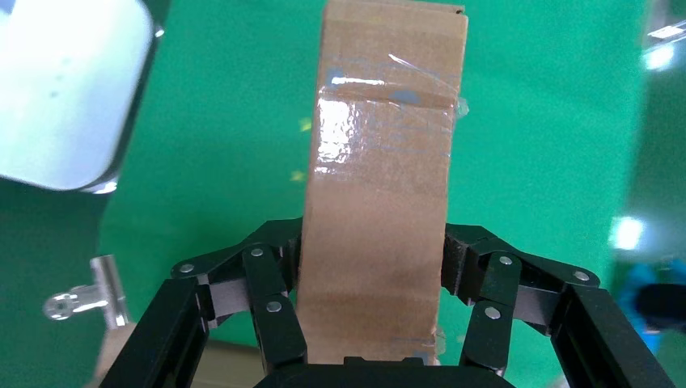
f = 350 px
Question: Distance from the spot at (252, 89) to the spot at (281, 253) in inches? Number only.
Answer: 12.9

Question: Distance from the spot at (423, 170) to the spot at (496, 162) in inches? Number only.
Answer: 13.4

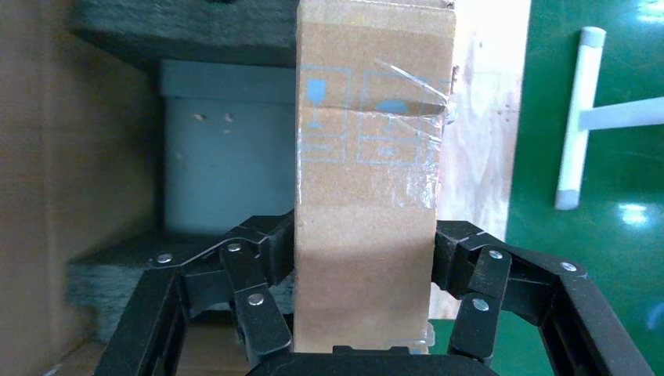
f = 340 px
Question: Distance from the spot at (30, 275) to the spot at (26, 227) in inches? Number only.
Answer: 1.5

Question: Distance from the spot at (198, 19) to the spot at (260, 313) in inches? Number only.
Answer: 12.0

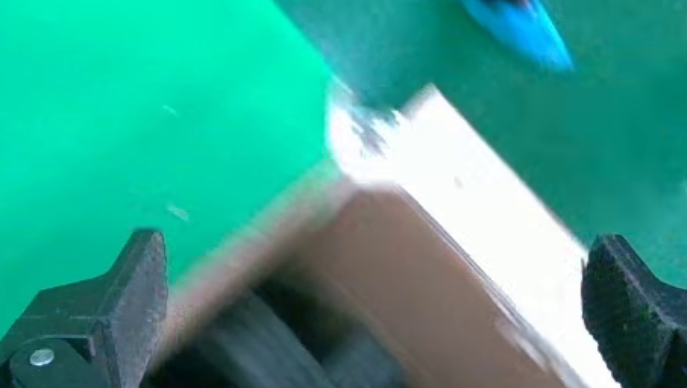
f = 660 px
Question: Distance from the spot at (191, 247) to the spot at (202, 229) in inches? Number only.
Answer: 0.6

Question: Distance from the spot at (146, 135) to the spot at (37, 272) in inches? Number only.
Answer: 4.8

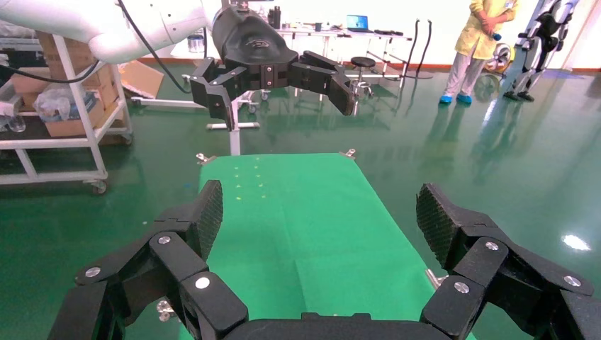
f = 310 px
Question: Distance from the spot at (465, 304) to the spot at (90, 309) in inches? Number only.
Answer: 3.6

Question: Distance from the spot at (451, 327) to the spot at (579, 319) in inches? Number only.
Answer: 1.4

